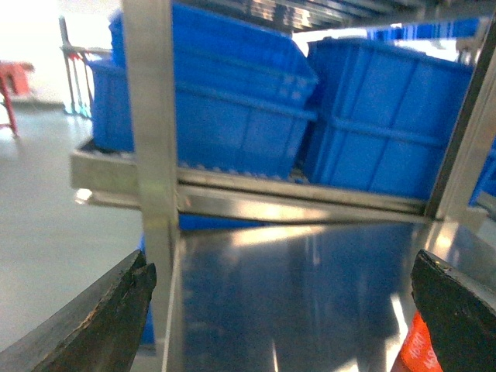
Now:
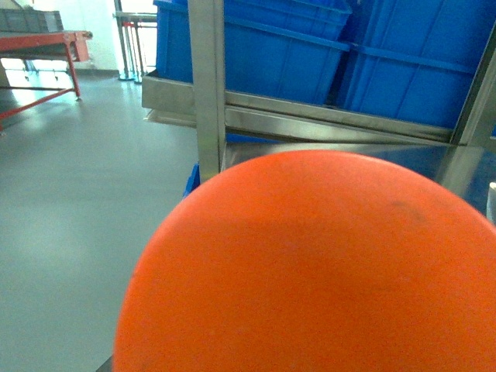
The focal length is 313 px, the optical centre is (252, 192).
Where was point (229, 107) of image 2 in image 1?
[182, 188]
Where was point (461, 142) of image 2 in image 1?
[437, 216]
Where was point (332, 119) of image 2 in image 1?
[301, 196]
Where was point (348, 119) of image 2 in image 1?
[319, 195]
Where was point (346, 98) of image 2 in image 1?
[315, 169]
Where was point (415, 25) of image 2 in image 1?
[386, 97]
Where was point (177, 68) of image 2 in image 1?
[119, 135]
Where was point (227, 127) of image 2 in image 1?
[180, 211]
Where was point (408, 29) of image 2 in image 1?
[378, 101]
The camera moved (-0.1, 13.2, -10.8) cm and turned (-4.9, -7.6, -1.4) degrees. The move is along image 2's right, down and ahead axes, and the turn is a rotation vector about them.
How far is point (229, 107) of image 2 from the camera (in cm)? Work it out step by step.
Same point in image 1: (182, 188)
Lens distortion: small
Corrected for the turn = (182, 188) rotated by (4.9, 7.6, 1.4) degrees = (225, 160)
Shift in y = 160 - 107 = 53 px
Pixels from centre = 160 - 192 = -32 px
Depth = (focal length × move down - pixels from centre × move ahead) / shift = (313 × 13.2 - (-32) × (-10.8)) / 53 = (4131.6 - 345.6) / 53 = 3786 / 53 = 71.4 cm
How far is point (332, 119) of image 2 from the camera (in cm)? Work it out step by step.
Same point in image 1: (301, 196)
Lens distortion: small
Corrected for the turn = (301, 196) rotated by (4.9, 7.6, 1.4) degrees = (345, 171)
Shift in y = 171 - 119 = 52 px
Pixels from centre = 171 - 192 = -21 px
Depth = (focal length × move down - pixels from centre × move ahead) / shift = (313 × 13.2 - (-21) × (-10.8)) / 52 = (4131.6 - 226.8) / 52 = 3904.8 / 52 = 75.1 cm
